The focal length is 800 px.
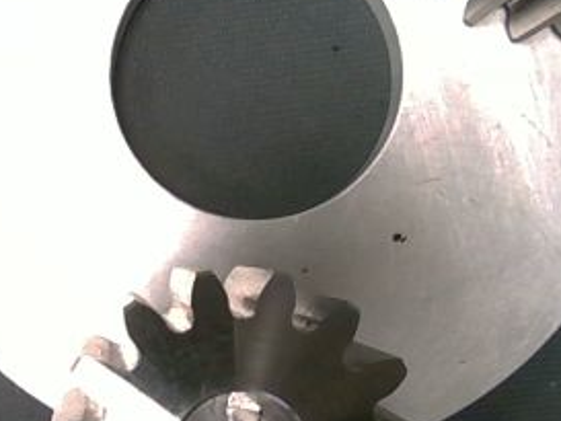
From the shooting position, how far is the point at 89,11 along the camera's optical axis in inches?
5.46

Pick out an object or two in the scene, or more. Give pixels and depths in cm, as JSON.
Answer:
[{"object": "disc", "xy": [504, 206], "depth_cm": 14.6}]

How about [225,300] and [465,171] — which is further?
[465,171]

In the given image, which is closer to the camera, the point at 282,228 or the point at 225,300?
the point at 225,300

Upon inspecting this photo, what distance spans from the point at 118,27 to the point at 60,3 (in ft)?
0.036

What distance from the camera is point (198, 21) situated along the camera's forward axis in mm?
147

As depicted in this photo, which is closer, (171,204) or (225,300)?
(225,300)

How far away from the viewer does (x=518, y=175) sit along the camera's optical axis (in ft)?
0.479

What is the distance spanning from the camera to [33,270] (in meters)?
0.137

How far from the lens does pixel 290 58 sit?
0.149 m

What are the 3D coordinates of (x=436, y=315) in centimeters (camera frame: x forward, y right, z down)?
(14.4, 2.7, 1.8)

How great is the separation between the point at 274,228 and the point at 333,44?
3.6 cm

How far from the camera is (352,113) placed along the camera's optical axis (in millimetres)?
150

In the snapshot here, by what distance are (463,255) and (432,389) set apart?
0.078ft

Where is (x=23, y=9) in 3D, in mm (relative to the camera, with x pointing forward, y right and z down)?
(137, -45, -35)

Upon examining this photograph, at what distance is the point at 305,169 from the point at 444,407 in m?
0.049

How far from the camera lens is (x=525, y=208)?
0.146m

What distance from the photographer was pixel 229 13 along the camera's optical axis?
0.484 ft
